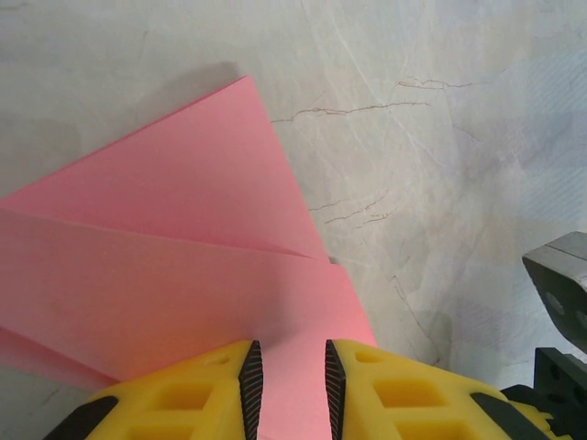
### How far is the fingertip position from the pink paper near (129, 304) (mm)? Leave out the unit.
42

